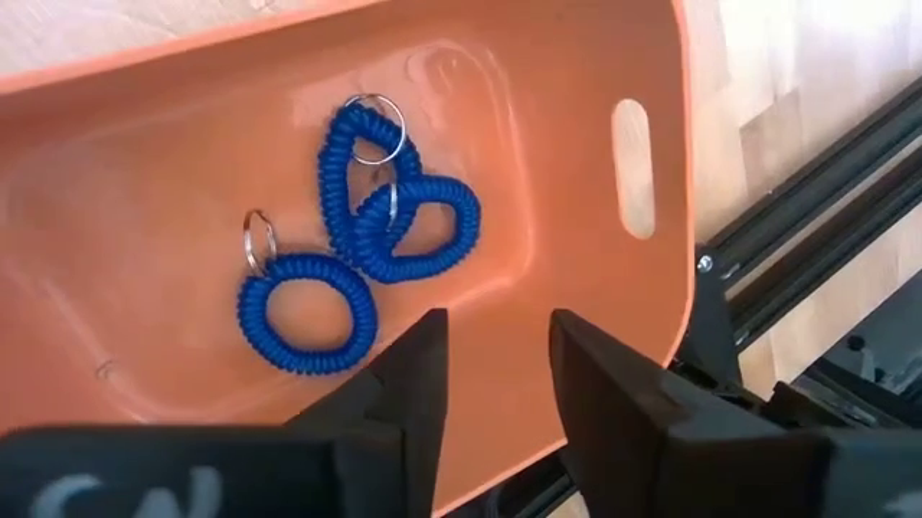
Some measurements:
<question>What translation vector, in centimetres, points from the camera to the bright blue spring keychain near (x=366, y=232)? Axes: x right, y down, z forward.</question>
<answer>(-3.4, -1.0, 17.1)</answer>
